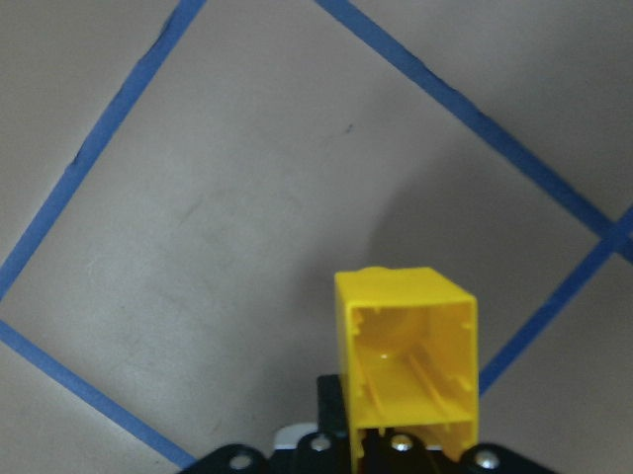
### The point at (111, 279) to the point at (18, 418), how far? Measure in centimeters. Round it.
Approx. 10 cm.

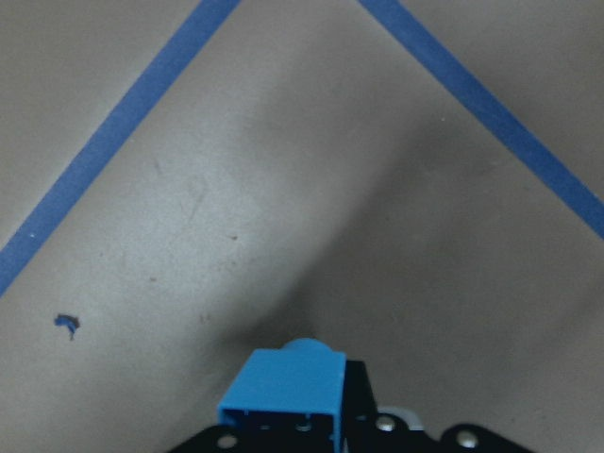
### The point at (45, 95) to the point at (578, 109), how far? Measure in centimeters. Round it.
Approx. 19 cm.

